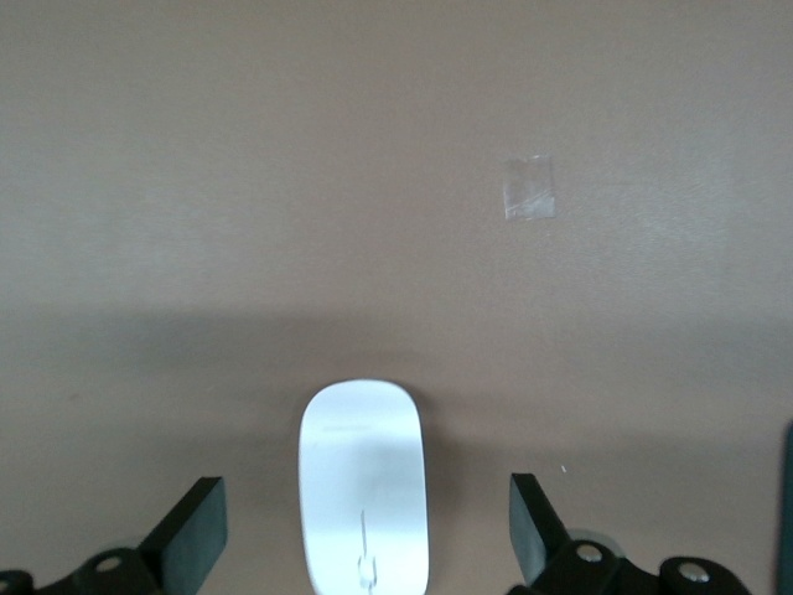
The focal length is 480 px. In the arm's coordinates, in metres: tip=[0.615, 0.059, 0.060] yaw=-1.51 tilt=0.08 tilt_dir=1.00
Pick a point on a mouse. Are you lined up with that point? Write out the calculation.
Mouse: pixel (364, 477)
Going straight down, the gripper lands at: (386, 434)
Gap right in the image ≈ -0.009 m
Gap up in the image ≈ -0.020 m
Image right, in the arm's axes = (cos(yaw), sin(yaw)) = (cos(-1.51), sin(-1.51)) = (0.061, -0.998)
Image up, in the arm's axes = (-sin(yaw), cos(yaw)) = (0.998, 0.061)
Move = gap right × image right + gap up × image up = -0.009 × (0.061, -0.998) + (-0.020) × (0.998, 0.061) = (-0.021, 0.008) m
Target = tip + move = (0.615, 0.059) + (-0.021, 0.008) = (0.594, 0.067) m
Distance to move = √((-0.021)² + 0.008²) = 0.022 m
Lined up (within 0.02 m)? 0.022 ≥ 0.02, so no
